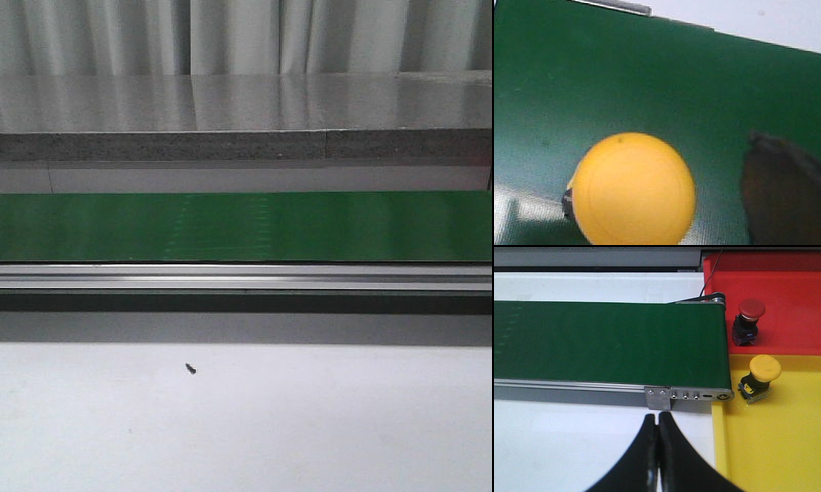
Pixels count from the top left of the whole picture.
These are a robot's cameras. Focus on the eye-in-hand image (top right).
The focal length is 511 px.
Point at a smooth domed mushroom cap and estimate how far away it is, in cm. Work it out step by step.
Location: (632, 195)
Opposite edges: (577, 167), (690, 226)
Apparent size = √((690 - 577)² + (226 - 167)²) = 127 px
Real size ≈ 4.0 cm
Distance from the camera = focal length × real size / apparent size = 511 × 4.0 / 127 = 16.1 cm
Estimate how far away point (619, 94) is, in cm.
24.2
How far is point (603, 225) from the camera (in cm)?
15.6
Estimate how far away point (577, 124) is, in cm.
23.7
